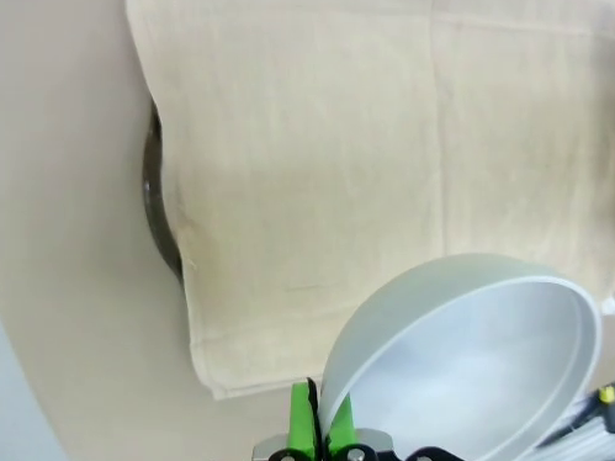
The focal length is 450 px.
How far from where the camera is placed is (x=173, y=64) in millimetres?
265

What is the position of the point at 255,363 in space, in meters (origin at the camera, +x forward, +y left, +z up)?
(0.335, 0.040, -0.103)

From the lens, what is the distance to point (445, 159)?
1.086 ft

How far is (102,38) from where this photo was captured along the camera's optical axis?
25.0 centimetres

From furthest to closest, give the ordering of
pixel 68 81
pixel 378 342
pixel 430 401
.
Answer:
1. pixel 68 81
2. pixel 430 401
3. pixel 378 342

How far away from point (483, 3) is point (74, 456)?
1.720 feet

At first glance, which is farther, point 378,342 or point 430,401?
point 430,401

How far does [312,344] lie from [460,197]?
0.545 feet

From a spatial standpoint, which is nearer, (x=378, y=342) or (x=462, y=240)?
(x=378, y=342)

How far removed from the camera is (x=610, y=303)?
1.545ft

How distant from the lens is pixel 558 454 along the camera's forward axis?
2.597 feet

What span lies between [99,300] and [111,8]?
0.203 meters

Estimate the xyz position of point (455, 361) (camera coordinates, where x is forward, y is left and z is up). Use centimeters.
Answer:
(16.9, -6.0, -5.2)

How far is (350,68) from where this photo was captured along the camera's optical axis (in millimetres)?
295

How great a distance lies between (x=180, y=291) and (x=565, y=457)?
3.128 ft

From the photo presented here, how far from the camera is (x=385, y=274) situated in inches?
13.61

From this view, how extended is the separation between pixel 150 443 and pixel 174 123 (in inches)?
10.65

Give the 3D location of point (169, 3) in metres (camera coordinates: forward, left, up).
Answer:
(0.253, 0.087, 0.147)

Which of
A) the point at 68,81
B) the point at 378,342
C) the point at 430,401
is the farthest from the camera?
the point at 68,81

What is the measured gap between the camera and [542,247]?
1.276 ft

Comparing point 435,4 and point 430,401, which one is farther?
point 435,4

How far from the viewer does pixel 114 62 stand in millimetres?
257

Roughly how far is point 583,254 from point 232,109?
0.384 m
